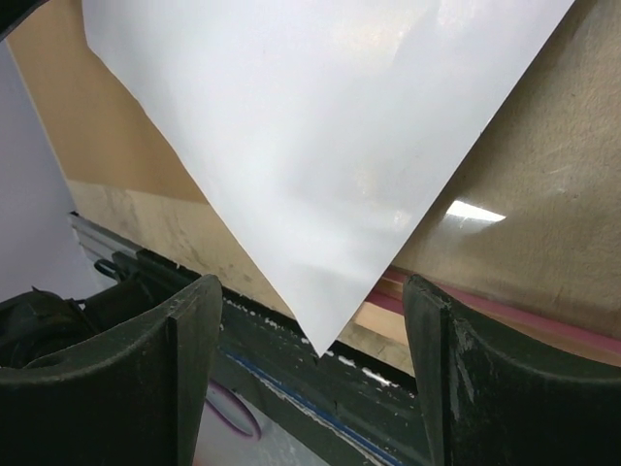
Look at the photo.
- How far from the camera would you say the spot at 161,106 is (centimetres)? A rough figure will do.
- 28 cm
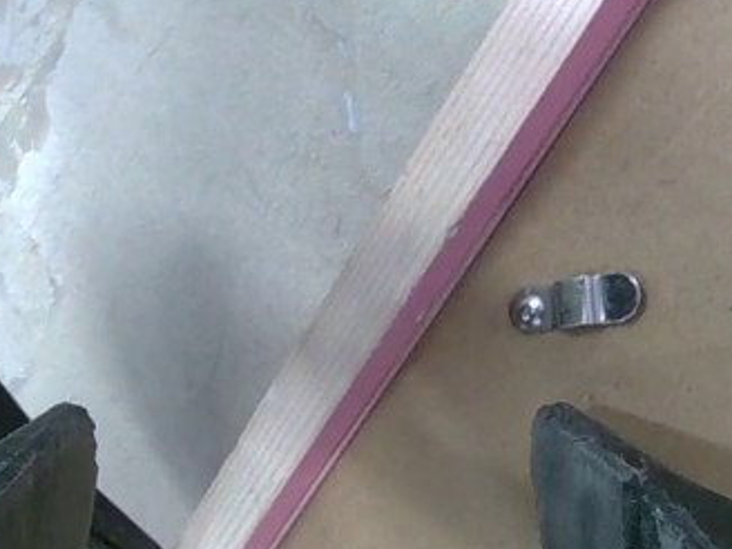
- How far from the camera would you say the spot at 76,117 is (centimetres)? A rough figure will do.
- 27 cm
